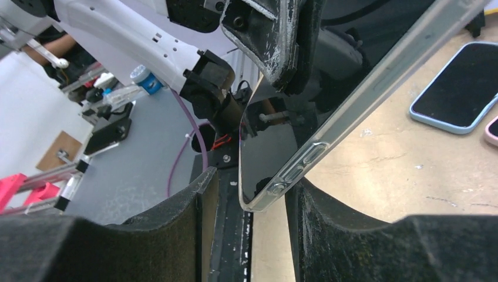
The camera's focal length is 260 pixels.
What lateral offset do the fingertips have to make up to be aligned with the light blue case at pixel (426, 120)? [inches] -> 8.9in right
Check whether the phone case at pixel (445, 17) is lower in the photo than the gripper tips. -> no
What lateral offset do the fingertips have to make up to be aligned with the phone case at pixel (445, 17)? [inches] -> 1.8in right
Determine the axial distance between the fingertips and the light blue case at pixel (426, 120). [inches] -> 5.9in
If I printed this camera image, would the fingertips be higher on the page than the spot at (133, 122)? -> no
